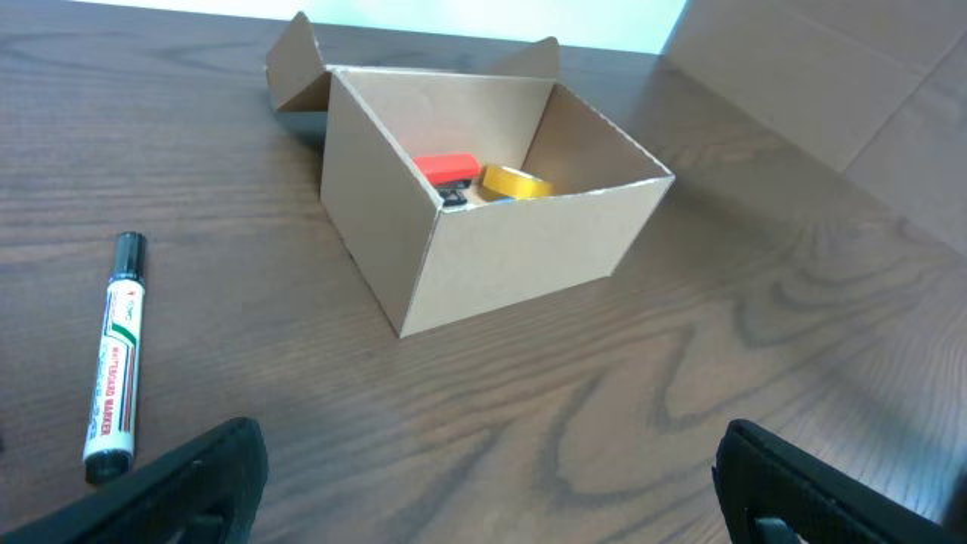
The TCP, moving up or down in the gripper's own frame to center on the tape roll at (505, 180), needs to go 36 millimeters down.
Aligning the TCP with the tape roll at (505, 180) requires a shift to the right.
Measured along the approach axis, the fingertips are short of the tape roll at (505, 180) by 319 millimeters.
